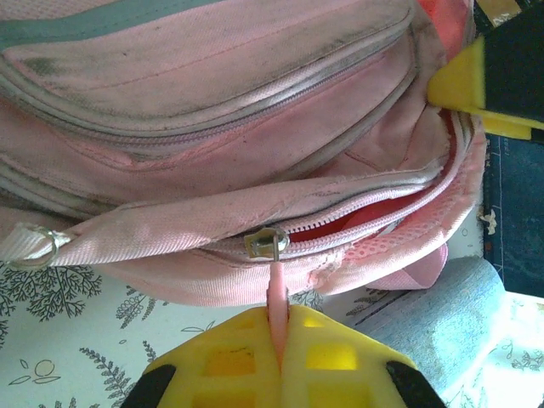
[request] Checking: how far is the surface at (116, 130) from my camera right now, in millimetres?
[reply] 124 millimetres
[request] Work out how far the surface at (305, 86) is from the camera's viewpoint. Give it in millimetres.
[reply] 155 millimetres
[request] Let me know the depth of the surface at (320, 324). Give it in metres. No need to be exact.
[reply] 0.08 metres
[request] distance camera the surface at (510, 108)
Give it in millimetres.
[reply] 153 millimetres
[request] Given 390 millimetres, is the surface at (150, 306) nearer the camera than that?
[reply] Yes
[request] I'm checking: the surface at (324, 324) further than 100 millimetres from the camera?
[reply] No
